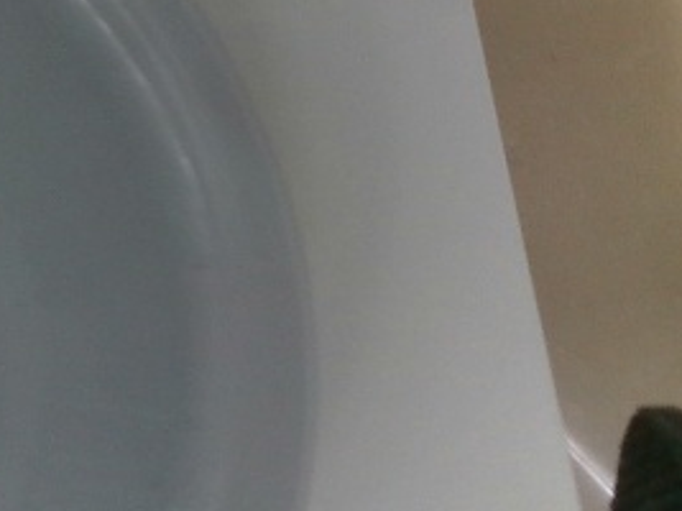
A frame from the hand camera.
I'm trying to figure out how much farther back the point at x=213, y=108 is than the point at x=680, y=502. Any idea? [mm]
65
From where this photo was taken, how far away is the point at x=547, y=433? [mm]
205
How far off is the point at x=16, y=200 from whoever took this picture? [mm]
167
How far does the point at x=463, y=433 lie from the point of view of this shot? [mm]
200
Next, the distance between the point at x=463, y=433 and the point at x=16, y=200. [mm]
84
Please determine how far apart the point at x=213, y=108 and the point at x=164, y=397 are. [mm]
46
If I'm looking through this camera, how far away is the point at x=164, y=397? [mm]
181
